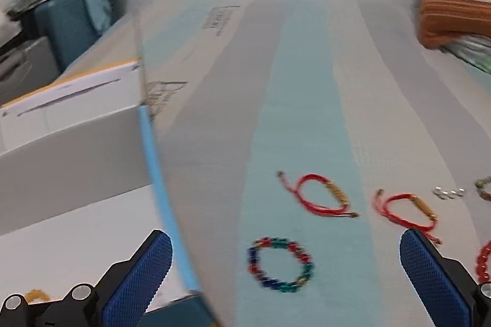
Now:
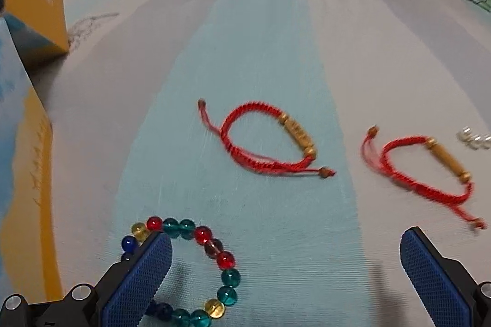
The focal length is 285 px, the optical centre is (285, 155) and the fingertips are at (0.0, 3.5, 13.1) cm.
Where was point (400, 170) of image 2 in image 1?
[394, 213]
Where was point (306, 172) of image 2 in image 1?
[344, 215]
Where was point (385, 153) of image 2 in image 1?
[386, 203]
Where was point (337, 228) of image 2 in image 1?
[360, 243]
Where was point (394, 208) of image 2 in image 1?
[392, 235]
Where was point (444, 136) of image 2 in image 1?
[423, 192]
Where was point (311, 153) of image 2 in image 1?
[346, 204]
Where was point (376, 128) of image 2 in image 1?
[382, 189]
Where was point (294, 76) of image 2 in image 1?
[333, 154]
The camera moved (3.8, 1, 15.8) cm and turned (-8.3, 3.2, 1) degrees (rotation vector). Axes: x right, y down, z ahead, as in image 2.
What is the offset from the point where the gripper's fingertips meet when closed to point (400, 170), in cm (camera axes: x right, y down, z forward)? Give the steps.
Same point in image 1: (394, 213)
Lens distortion: too large to triangulate
Depth by eye ~ 17.9 cm
Right of the camera ~ 7.7 cm
Down from the camera ~ 0.9 cm
From the fingertips = (right, down, depth) - fingertips = (7.7, 0.9, 17.9) - (0.0, 3.5, 13.1) = (7.7, -2.6, 4.8) cm
Between the fingers? no
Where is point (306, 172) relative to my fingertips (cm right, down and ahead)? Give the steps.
Same point in image 1: (344, 215)
Lens distortion: too large to triangulate
Depth by eye ~ 17.5 cm
Right of the camera = (x - centre x) * depth / focal length = (306 - 285) * 17.5 / 285 = 1.3 cm
Down from the camera = (y - centre y) * depth / focal length = (172 - 155) * 17.5 / 285 = 1.0 cm
From the fingertips = (right, down, depth) - fingertips = (1.3, 1.0, 17.5) - (0.0, 3.5, 13.1) = (1.3, -2.5, 4.4) cm
Between the fingers? no
